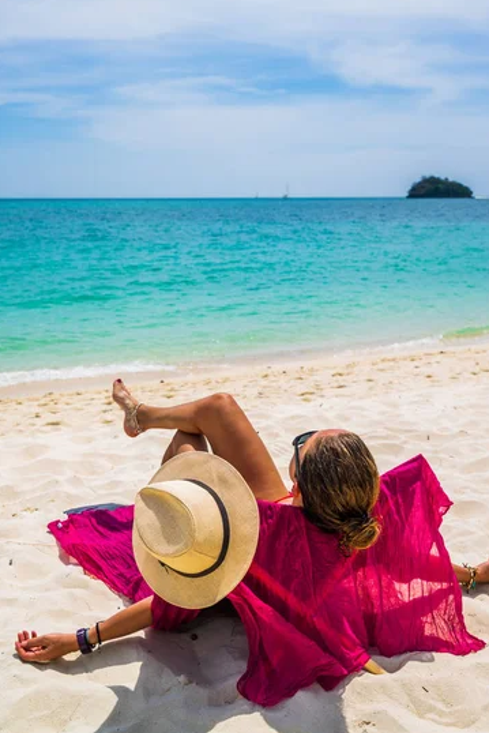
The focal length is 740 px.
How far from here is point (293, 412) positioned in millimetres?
6118

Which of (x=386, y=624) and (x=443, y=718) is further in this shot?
(x=386, y=624)

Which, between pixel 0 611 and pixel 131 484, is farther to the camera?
pixel 131 484

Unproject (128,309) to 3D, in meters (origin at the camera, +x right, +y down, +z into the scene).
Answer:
(-2.31, -1.13, 14.79)

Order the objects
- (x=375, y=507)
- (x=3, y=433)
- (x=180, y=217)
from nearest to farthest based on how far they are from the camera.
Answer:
(x=375, y=507) < (x=3, y=433) < (x=180, y=217)

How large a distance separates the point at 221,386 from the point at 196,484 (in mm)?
5924

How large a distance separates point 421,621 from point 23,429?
13.7 feet

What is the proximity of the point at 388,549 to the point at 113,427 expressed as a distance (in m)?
3.50

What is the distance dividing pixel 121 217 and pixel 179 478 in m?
60.9

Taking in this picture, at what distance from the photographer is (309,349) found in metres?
11.2

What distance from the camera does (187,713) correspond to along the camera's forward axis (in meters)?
2.47

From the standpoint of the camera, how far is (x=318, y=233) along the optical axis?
134ft

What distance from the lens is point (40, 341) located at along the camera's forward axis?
38.2 ft

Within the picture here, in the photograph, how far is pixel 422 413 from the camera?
19.2ft

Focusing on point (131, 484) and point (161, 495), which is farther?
point (131, 484)

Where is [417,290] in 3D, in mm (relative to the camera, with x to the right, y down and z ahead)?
(4063, -1777, 17355)

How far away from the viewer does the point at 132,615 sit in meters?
2.80

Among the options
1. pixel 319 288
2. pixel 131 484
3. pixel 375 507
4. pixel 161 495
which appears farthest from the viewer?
pixel 319 288

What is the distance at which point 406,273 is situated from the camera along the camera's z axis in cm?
2100

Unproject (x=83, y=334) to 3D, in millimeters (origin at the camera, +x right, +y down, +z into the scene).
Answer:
(-2673, -533, 12313)

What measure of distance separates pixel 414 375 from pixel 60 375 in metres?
4.50

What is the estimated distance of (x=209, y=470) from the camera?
253 centimetres

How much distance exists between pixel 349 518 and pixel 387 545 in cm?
48
